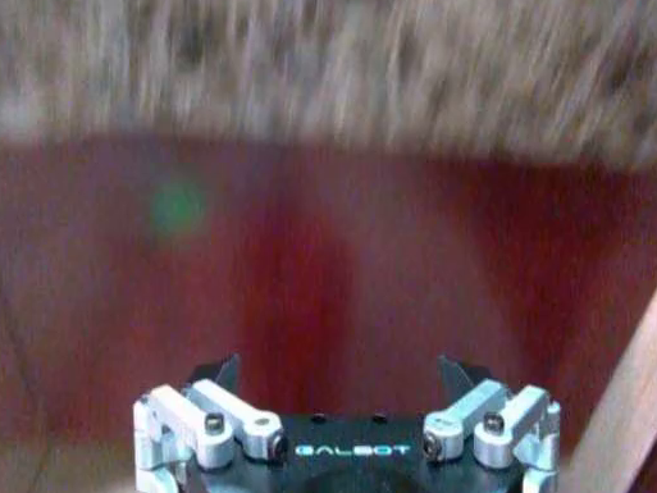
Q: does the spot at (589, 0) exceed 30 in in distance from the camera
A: no
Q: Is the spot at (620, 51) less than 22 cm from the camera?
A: no
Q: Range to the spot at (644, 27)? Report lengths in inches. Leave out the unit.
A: 13.4
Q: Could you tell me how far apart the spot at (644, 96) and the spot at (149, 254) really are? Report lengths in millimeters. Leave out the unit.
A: 498
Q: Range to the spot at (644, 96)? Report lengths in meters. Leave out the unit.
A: 0.367
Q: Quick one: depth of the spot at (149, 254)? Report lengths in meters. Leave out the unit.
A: 0.462
